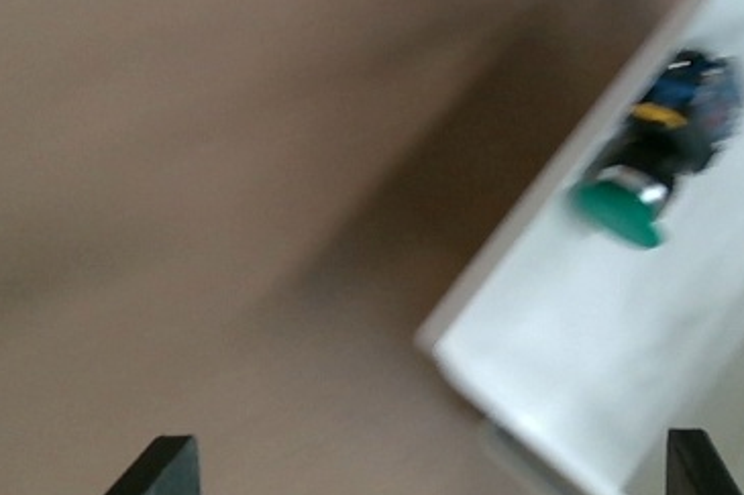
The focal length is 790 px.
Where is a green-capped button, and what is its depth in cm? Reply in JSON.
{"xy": [655, 174], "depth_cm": 34.1}
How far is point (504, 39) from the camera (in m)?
0.368
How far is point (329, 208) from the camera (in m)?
0.337
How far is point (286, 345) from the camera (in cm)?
34.9
